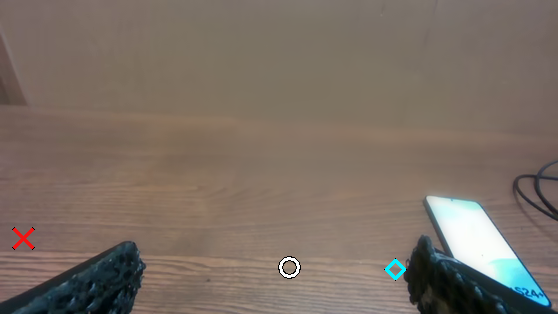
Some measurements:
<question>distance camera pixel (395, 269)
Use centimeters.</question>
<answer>29.7 centimeters</answer>
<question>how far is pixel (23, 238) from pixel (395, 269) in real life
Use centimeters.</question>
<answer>39.7 centimeters</answer>
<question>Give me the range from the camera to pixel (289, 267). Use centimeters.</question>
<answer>29.1 centimeters</answer>
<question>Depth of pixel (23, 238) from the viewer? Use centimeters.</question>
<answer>29.9 centimeters</answer>
